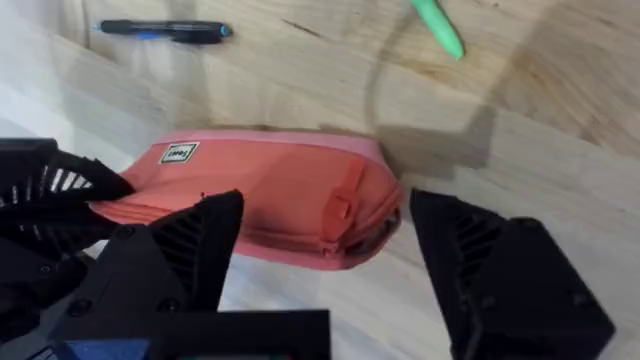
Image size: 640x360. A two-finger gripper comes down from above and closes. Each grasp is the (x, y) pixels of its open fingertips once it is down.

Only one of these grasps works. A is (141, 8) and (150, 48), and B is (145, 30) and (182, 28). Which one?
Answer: A

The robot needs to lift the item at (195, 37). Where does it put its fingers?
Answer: [[158, 6], [166, 51]]

